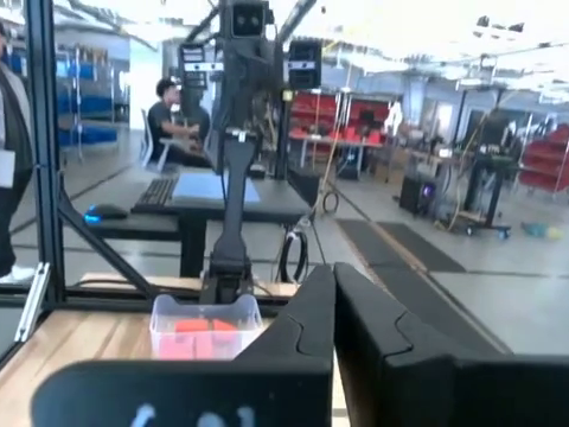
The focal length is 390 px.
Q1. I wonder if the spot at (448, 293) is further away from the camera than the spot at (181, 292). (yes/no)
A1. Yes.

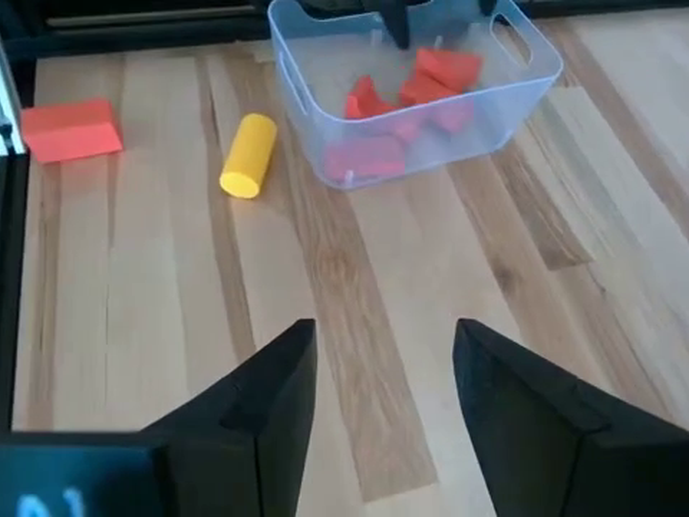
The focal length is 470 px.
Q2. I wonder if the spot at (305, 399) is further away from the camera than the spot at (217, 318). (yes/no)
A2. No.

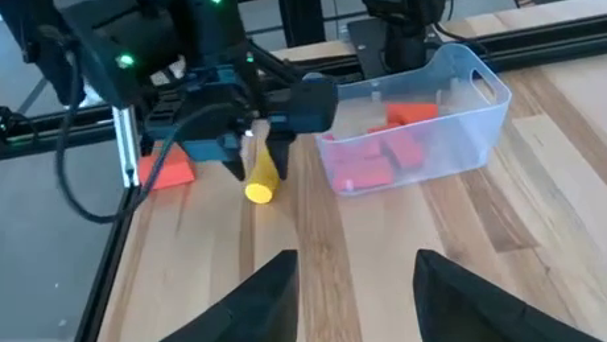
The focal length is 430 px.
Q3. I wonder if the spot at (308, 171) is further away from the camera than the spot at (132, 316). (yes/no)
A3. Yes.

